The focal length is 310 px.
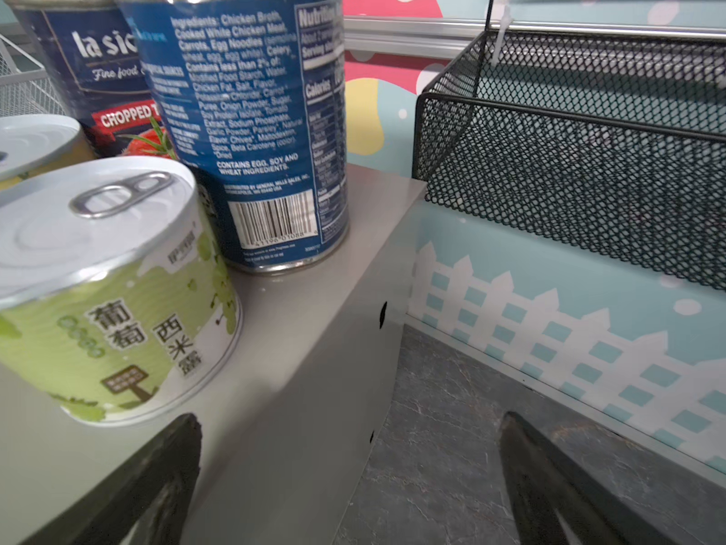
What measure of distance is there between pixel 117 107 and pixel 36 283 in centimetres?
11.5

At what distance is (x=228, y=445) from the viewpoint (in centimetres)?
10.4

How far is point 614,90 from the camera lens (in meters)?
0.267

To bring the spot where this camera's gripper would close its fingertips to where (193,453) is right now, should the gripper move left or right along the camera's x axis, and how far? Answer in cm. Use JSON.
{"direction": "left", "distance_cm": 4.5}

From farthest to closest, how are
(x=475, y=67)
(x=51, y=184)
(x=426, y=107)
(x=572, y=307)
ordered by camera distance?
(x=572, y=307)
(x=475, y=67)
(x=426, y=107)
(x=51, y=184)

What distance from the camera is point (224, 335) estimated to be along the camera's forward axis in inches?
4.82

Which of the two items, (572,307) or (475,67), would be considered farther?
(572,307)

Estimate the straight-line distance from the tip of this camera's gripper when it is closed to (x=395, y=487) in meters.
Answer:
0.375

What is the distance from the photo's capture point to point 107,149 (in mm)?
151

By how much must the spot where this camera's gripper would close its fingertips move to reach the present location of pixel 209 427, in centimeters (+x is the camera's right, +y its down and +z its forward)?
(-4.9, 0.5, 1.2)

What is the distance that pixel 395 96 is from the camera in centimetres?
40.2

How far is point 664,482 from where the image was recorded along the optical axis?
0.421 m

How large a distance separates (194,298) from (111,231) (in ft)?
0.098

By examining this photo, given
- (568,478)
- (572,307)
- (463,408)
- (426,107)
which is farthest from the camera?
(463,408)

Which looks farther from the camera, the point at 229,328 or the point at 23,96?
the point at 23,96

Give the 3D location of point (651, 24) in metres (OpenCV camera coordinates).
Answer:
(0.242, -0.195, 0.260)

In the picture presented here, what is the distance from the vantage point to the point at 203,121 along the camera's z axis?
0.107 meters

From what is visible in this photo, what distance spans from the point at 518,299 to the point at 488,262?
70 millimetres

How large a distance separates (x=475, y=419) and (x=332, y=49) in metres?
0.485

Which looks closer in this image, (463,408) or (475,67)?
(475,67)

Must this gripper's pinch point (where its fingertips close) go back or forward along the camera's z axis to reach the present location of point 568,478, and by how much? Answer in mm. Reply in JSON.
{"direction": "back", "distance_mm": 26}

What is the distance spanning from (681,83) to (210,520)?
1.285ft

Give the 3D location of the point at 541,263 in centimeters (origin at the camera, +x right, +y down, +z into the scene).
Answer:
(24.0, -1.3, 42.5)

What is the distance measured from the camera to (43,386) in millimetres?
91

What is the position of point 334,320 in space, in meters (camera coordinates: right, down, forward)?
(-0.014, 0.021, 0.144)

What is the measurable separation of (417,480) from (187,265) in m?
0.424

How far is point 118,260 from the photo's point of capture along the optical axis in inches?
3.02
